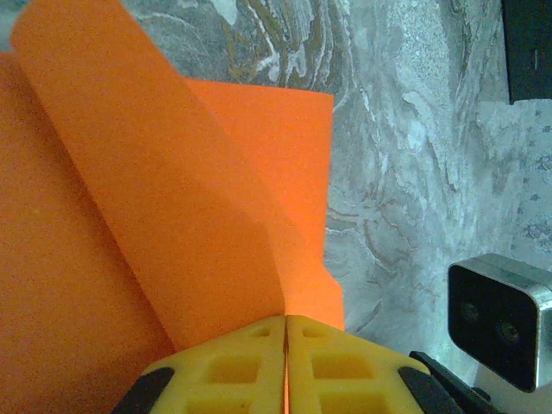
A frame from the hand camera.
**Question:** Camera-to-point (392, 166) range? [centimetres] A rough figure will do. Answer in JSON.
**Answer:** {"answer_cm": 15}

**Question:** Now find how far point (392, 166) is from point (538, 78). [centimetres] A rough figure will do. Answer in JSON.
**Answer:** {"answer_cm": 25}

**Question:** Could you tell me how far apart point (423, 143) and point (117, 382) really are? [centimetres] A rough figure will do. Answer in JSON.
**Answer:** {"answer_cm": 17}

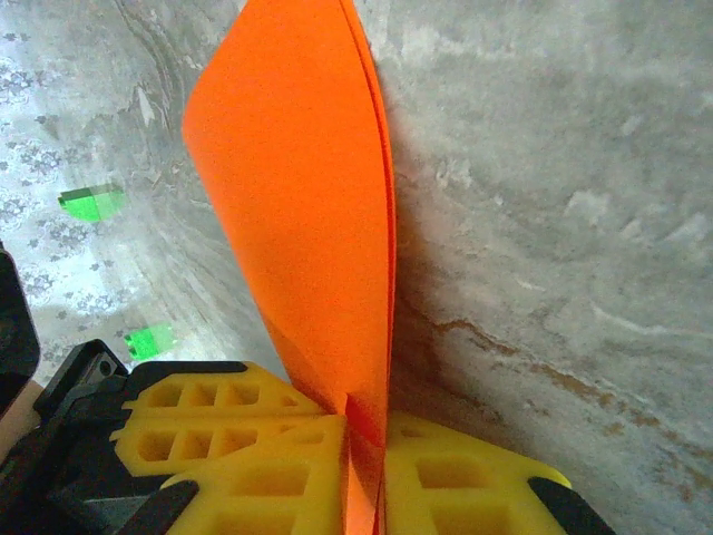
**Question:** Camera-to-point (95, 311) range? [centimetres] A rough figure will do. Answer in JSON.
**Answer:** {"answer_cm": 69}

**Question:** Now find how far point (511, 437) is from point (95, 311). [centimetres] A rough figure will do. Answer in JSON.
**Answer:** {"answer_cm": 75}

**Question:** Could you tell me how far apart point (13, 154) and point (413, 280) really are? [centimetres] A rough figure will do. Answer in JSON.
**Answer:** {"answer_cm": 75}

